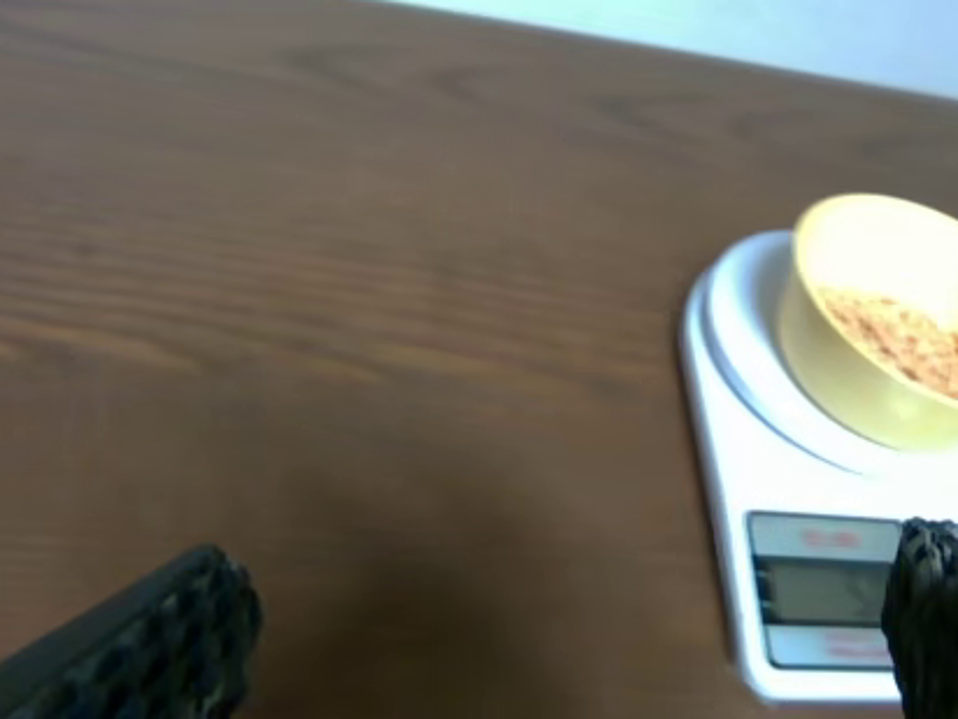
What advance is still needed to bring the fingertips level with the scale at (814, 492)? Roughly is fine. 161 millimeters
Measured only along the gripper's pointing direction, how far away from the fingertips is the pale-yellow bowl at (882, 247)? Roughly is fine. 255 millimeters
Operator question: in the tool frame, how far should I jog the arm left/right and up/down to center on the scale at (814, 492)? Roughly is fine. right by 94 millimeters; down by 115 millimeters
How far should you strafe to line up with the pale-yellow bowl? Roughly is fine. right by 143 millimeters
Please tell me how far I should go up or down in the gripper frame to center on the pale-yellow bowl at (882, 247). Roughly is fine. down by 50 millimeters
